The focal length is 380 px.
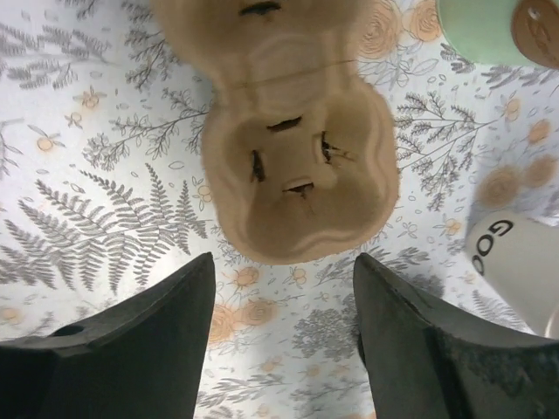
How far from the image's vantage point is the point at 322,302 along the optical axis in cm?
34.2

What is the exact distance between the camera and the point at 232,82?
0.592 feet

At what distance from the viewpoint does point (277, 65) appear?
18.5cm

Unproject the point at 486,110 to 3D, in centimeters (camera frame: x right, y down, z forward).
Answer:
(16.4, -7.9, 29.6)

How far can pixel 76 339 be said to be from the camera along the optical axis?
0.226 feet

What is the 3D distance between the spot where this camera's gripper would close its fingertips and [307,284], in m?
0.189

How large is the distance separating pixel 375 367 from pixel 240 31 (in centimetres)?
15.5

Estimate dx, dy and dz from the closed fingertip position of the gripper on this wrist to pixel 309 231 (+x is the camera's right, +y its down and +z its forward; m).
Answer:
(0.016, -0.007, 0.078)

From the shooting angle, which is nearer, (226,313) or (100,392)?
(100,392)

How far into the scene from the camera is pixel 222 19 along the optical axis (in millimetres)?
177

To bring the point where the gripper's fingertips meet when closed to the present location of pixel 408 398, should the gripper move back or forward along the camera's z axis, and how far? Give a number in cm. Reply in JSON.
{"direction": "back", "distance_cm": 6.6}

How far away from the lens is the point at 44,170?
253 mm

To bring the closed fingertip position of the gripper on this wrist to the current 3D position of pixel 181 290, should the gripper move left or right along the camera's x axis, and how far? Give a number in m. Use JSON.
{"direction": "left", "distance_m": 0.028}

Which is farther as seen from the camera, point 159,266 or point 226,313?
point 226,313

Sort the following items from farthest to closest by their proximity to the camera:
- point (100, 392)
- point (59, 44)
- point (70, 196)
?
point (70, 196) → point (59, 44) → point (100, 392)

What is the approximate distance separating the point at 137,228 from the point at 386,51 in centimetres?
22.0

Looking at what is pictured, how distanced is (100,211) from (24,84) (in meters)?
0.091

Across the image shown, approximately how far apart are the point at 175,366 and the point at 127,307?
20mm

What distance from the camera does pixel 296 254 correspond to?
0.225m

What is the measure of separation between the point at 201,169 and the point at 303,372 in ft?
0.756

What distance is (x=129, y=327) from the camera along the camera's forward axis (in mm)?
78

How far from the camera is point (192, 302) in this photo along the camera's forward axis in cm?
11.3

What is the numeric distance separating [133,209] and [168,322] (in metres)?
0.202

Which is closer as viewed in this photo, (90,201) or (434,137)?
(90,201)

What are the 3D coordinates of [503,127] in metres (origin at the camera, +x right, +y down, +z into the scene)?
(0.183, -0.068, 0.305)

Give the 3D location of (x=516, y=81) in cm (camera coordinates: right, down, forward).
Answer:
(18.6, -10.0, 29.1)

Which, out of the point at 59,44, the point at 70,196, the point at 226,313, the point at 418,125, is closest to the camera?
the point at 59,44
